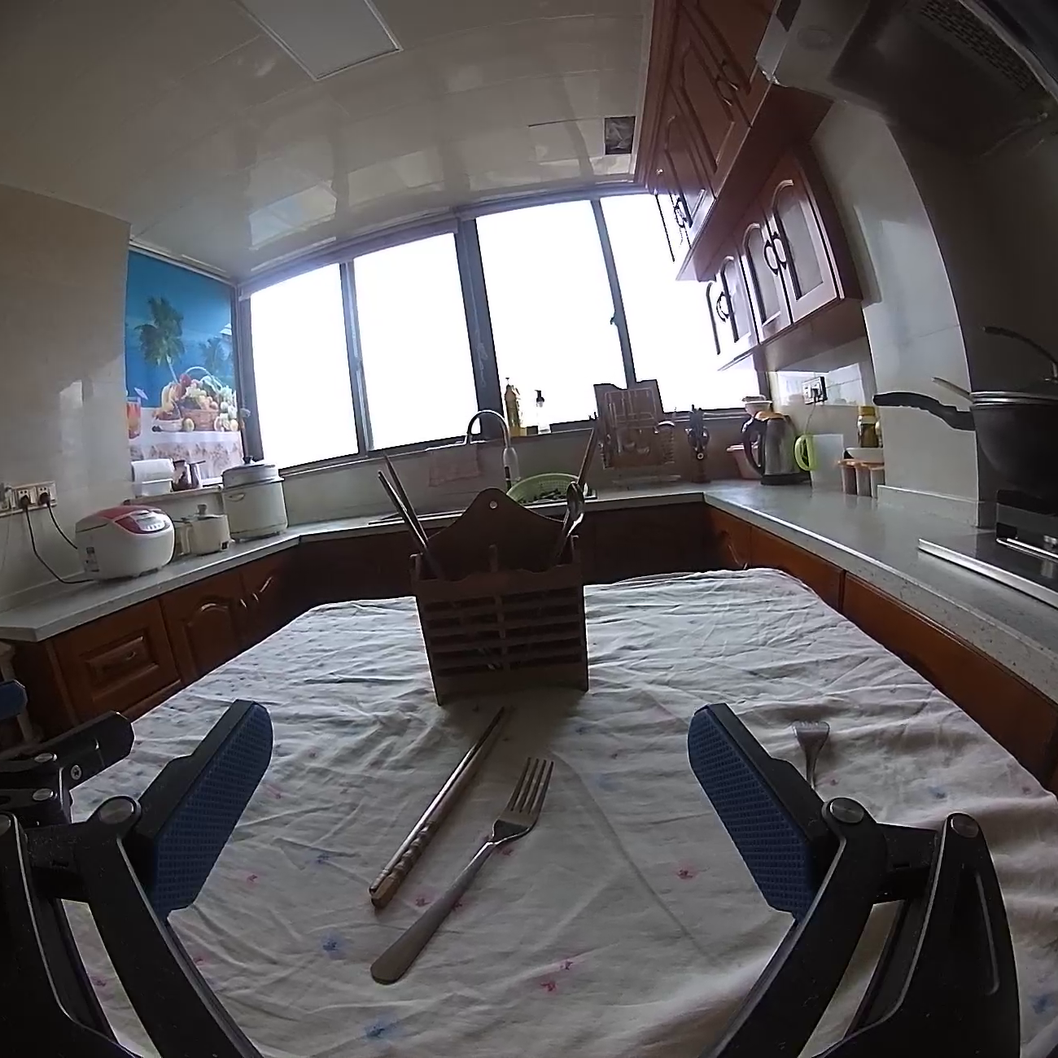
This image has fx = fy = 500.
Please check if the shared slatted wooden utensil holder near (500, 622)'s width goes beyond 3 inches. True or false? True
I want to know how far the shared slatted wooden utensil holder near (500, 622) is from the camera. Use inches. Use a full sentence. Looking through the camera, the shared slatted wooden utensil holder near (500, 622) is about 17 inches away.
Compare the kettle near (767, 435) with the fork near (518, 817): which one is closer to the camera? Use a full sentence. Of the fork near (518, 817) and the kettle near (767, 435), the one nearer the lens is the fork.
